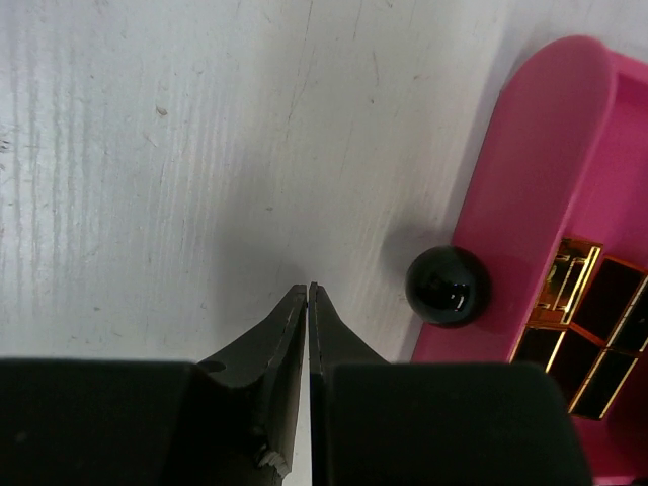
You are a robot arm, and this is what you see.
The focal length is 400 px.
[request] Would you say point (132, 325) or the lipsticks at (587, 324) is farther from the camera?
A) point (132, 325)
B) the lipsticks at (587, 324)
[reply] B
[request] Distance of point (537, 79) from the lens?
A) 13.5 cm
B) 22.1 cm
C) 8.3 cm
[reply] A
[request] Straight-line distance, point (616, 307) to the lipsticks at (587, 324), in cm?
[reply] 1.4 cm
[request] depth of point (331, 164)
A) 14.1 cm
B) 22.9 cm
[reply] A
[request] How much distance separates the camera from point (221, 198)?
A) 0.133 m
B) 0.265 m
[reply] A
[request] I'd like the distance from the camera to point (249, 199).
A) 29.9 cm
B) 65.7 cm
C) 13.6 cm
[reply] C
